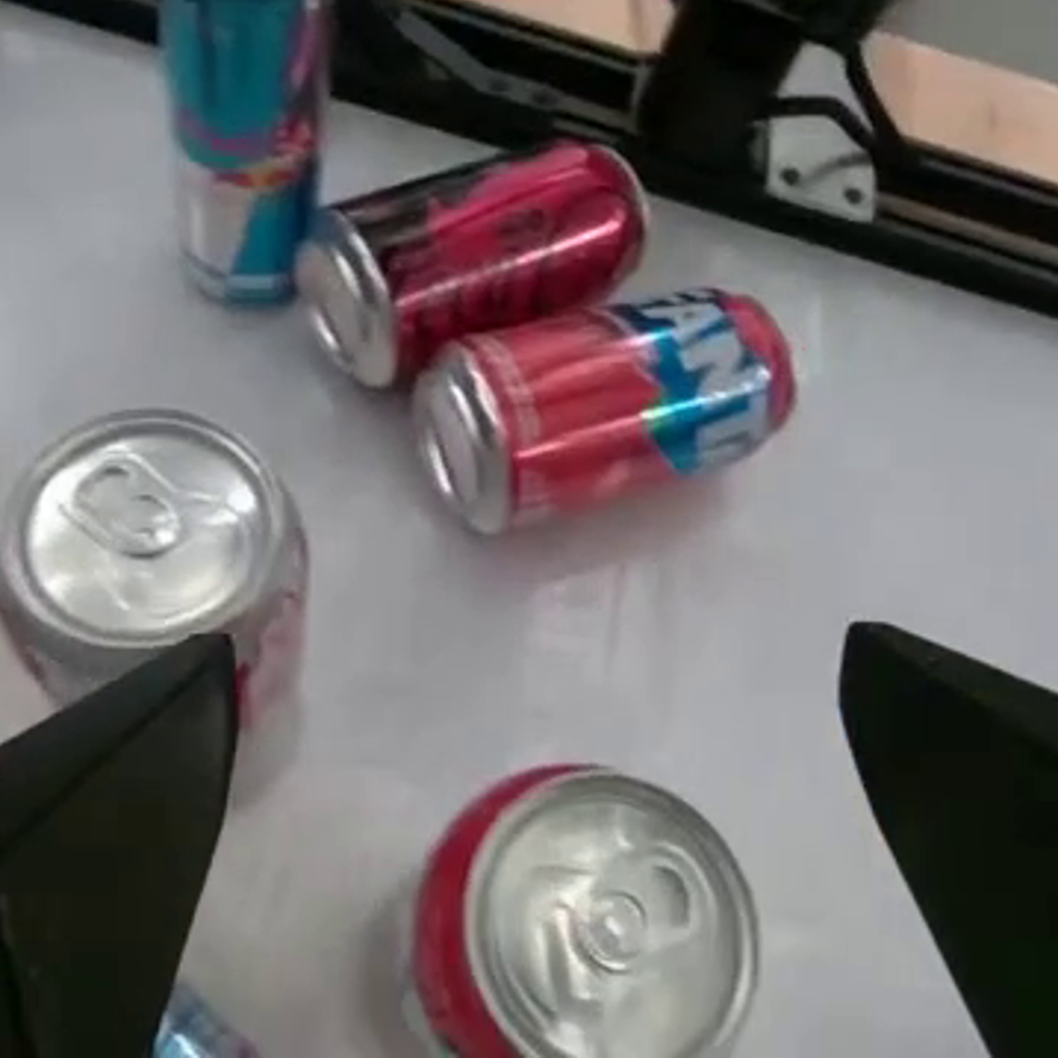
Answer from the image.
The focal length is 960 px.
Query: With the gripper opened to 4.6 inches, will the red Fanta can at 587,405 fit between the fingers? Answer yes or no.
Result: Yes.
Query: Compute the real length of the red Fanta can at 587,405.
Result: 5.0 inches.
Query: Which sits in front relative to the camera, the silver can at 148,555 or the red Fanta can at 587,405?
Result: The silver can.
